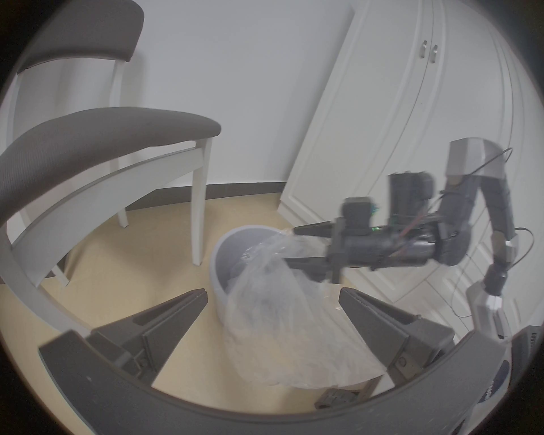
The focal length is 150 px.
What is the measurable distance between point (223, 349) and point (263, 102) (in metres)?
0.986

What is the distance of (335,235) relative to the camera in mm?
178

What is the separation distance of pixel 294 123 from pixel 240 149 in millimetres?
405

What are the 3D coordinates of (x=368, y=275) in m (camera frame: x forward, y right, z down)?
(0.552, 0.431, 0.255)

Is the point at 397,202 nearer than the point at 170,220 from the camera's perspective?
Yes

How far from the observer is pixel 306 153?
2.221ft

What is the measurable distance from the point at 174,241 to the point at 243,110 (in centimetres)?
65.8

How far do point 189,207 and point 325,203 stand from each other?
66.5 cm

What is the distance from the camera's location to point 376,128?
42.5 cm

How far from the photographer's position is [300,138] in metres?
0.941

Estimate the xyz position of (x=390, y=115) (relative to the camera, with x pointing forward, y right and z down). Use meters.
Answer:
(0.373, 0.436, -0.378)

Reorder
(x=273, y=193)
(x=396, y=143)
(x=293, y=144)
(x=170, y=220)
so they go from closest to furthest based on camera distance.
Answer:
(x=396, y=143)
(x=170, y=220)
(x=293, y=144)
(x=273, y=193)

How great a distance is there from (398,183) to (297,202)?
643 millimetres

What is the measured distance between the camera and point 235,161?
0.750 metres

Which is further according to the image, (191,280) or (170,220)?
(170,220)

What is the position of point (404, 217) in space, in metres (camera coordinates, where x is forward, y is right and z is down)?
(0.142, 0.164, -0.001)

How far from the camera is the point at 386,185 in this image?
1.488ft

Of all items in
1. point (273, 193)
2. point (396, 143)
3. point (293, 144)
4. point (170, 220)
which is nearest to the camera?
point (396, 143)

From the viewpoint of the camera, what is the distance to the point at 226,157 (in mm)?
705

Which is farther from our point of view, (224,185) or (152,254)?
(224,185)

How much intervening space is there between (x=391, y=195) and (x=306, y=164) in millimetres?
591

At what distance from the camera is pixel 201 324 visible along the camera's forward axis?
32.2 centimetres

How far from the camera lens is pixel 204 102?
46.8 centimetres
